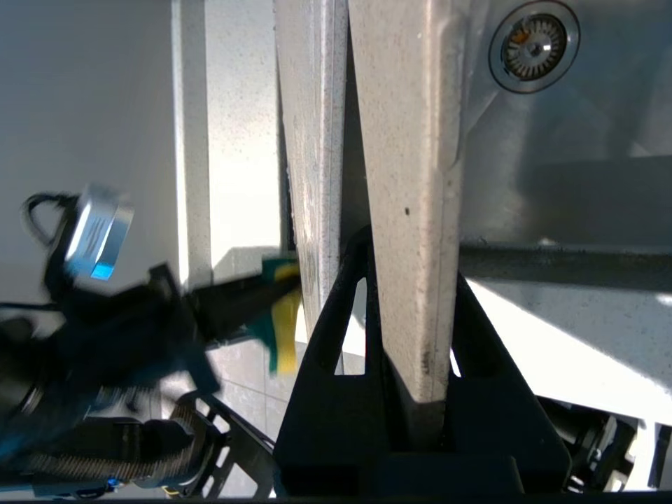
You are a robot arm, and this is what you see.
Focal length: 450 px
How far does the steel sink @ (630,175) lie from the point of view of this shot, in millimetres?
The depth is 490 millimetres.

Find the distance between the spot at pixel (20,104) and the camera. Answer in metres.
0.579 metres, roughly.

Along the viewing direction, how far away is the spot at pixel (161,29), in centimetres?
That's 70.9 centimetres.

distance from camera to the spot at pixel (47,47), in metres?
It's 0.600 metres away.

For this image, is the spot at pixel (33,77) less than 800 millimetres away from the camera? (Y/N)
Y.

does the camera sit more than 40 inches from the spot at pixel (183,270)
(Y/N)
N.

